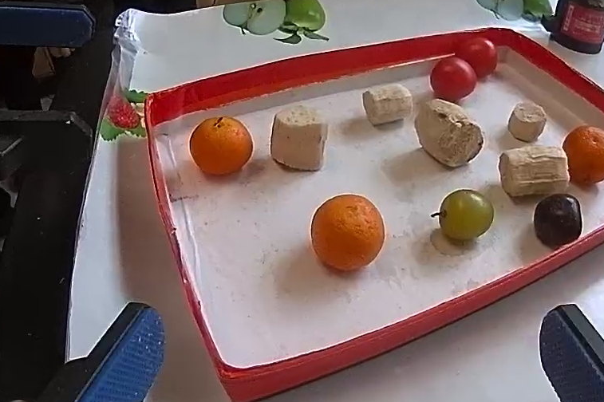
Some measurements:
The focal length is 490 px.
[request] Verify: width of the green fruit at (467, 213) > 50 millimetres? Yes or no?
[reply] No
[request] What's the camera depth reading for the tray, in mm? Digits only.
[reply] 210
